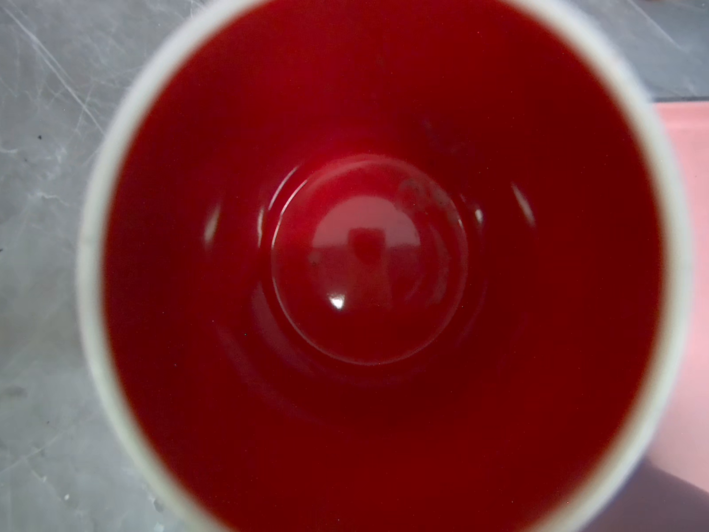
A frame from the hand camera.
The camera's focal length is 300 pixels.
Question: Calculate the distance from the surface at (63, 101) to the surface at (5, 117). (Unit: millimeters) Roughly is fine.
Answer: 36 millimetres

Question: please estimate depth for the surface at (640, 84)
(Unit: millimeters) Roughly is fine.
Answer: 181 millimetres

Question: is the surface at (370, 422) more distant from the lens than the surface at (63, 91)
(Y/N)
Answer: N

Question: Quick sanity check: the surface at (31, 354) more than 82 millimetres out from the camera? (Y/N)
Answer: Y

